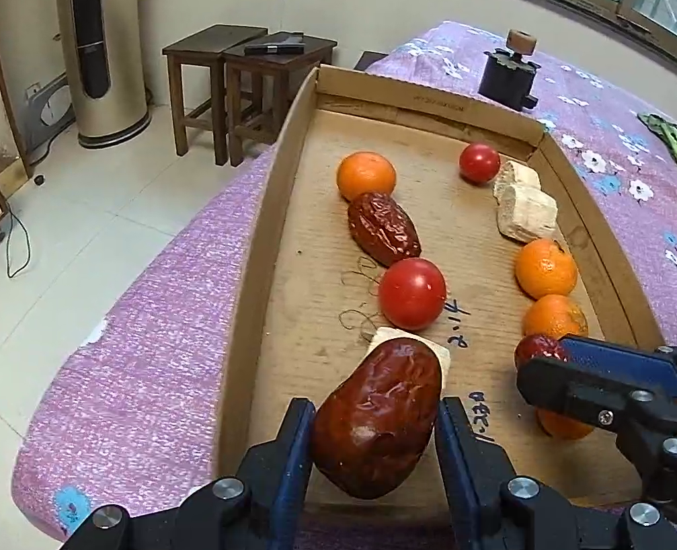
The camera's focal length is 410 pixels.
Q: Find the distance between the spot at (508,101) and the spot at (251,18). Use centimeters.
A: 144.5 cm
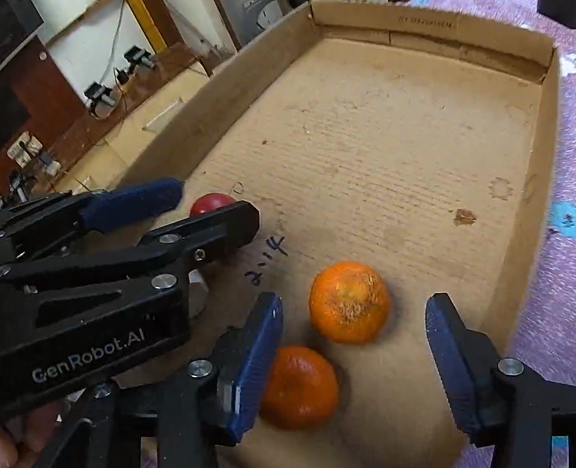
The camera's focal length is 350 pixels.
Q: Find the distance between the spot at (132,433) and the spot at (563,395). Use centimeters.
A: 10.6 cm
